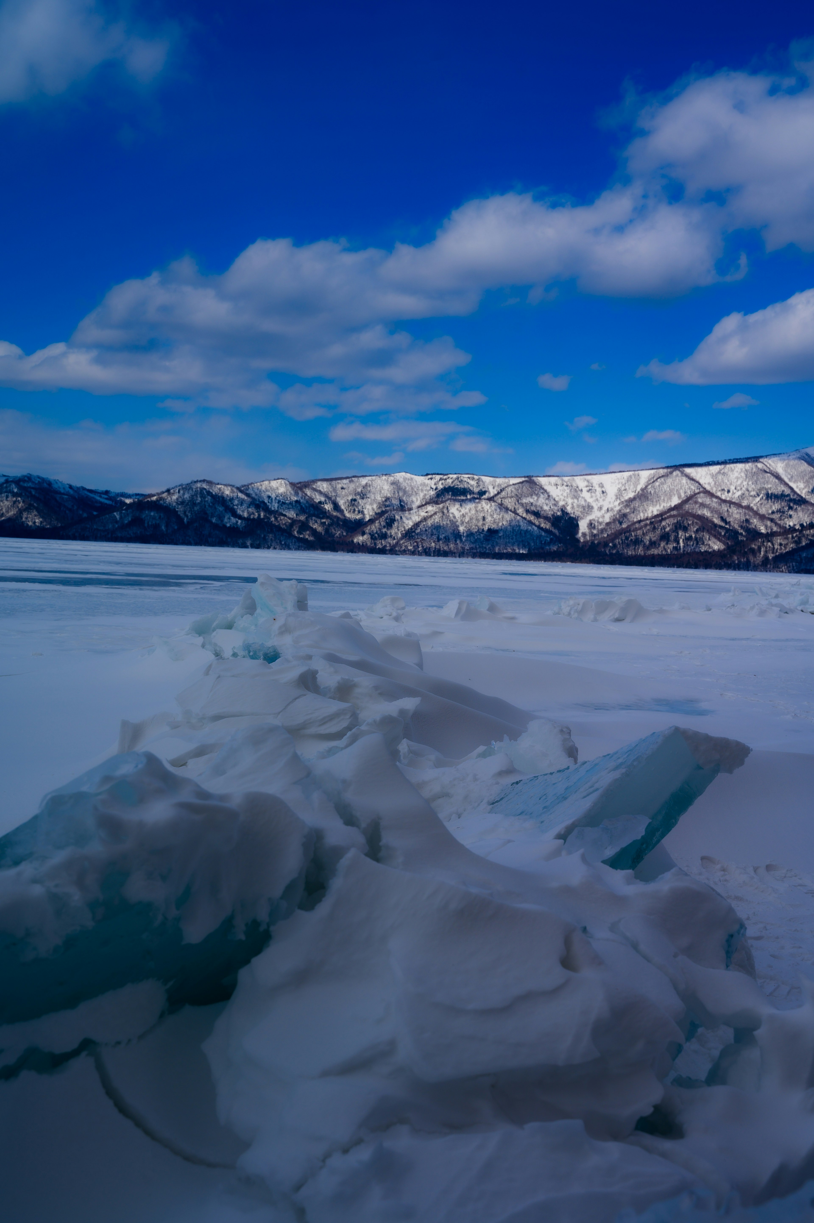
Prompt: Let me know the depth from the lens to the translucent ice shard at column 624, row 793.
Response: 241cm

